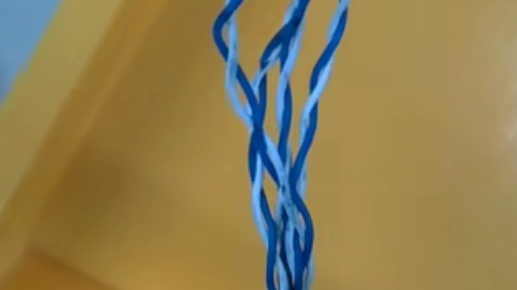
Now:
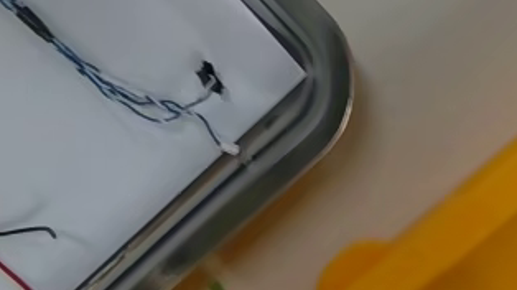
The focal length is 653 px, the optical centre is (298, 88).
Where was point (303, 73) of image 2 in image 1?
out of view
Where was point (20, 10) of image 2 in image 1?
out of view
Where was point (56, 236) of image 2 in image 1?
out of view
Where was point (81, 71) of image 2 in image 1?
out of view
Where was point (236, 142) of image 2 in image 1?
out of view
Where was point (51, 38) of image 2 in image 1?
out of view
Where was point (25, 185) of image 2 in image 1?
out of view
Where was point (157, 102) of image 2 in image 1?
out of view
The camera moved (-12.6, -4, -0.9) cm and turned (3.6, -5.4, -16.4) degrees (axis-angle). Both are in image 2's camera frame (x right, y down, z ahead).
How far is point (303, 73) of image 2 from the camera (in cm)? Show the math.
Same point in image 1: out of view, so can't triangulate
Depth by eye ≈ 27.6 cm
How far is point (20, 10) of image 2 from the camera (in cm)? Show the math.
Same point in image 1: out of view, so can't triangulate
Depth by eye ≈ 28.4 cm
